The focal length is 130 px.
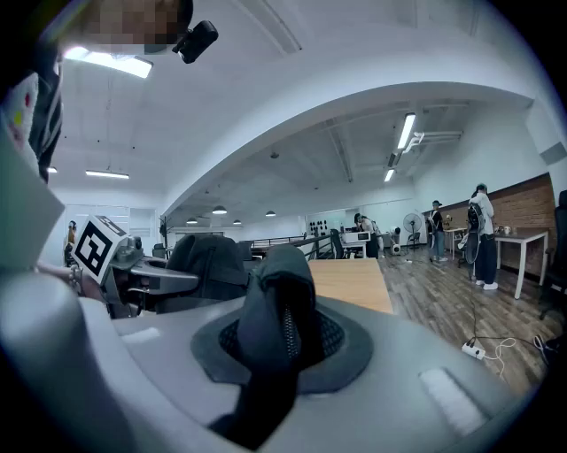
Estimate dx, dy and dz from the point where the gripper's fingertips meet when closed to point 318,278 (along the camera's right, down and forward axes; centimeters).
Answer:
(30.1, 38.9, 95.1)

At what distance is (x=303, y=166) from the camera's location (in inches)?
186.76

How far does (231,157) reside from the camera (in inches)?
63.81

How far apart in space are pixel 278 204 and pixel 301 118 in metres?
5.918

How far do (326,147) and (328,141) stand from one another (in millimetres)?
290

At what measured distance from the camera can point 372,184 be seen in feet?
18.250

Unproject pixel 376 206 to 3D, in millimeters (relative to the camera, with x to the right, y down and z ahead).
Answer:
(4402, -900, 5593)

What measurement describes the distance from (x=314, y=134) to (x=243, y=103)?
6.705 feet

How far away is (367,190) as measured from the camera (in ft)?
18.642

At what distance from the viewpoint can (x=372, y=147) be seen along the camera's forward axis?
11.271 ft

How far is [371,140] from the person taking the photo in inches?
121.61

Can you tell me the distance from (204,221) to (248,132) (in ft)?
21.032

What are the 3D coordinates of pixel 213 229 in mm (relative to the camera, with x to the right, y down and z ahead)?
(-3684, 217, 6548)

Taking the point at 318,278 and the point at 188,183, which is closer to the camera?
the point at 318,278

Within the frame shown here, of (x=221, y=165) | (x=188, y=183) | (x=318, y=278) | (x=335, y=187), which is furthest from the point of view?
(x=335, y=187)

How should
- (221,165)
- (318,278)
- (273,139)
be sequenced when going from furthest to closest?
(221,165)
(273,139)
(318,278)

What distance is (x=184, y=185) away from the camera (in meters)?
2.538

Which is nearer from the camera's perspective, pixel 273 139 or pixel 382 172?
pixel 273 139

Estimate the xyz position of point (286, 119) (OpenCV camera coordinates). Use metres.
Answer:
(0.032, -1.060, 1.124)

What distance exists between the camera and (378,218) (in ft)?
18.204

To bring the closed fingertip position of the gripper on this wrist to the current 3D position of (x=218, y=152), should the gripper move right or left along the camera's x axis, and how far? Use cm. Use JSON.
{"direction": "left", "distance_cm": 99.6}

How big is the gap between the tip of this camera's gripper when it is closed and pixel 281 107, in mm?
1760

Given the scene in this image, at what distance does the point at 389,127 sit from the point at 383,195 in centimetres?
365.6

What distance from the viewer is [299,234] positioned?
21.047 feet

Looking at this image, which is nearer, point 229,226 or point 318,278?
point 318,278

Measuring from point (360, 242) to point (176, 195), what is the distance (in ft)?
15.877

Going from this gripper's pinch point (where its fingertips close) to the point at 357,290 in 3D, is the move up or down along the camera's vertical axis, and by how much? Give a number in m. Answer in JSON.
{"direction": "down", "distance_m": 0.342}
